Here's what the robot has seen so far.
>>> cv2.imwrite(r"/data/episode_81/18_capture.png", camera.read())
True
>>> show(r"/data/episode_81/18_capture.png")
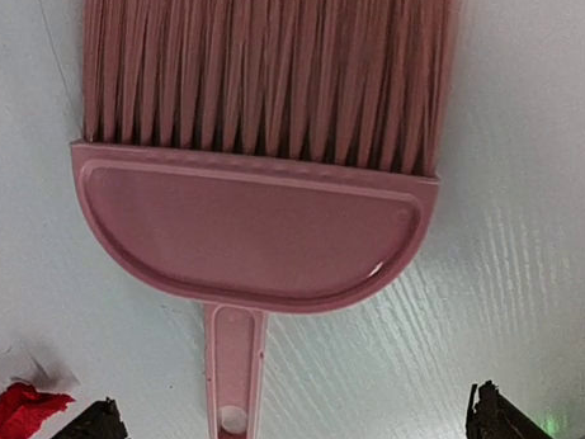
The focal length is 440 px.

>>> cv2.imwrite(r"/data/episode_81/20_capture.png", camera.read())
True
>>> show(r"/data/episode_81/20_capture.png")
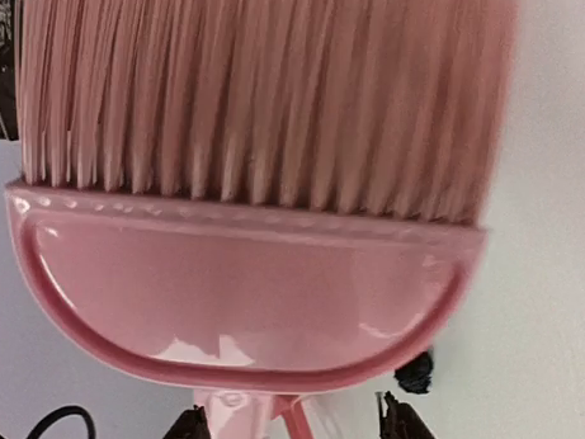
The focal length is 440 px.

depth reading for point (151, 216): 0.088m
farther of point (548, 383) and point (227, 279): Point (548, 383)
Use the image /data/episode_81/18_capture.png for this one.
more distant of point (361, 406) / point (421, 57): Point (361, 406)
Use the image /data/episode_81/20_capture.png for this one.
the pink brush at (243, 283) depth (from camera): 0.095m
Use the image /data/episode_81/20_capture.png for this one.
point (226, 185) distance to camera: 0.087m
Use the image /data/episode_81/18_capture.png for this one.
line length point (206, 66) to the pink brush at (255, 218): 0.050m
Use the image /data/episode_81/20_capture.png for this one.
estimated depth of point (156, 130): 0.084m
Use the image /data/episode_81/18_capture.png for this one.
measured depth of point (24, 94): 0.137m
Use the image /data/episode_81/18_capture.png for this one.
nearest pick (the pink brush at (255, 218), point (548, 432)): The pink brush at (255, 218)
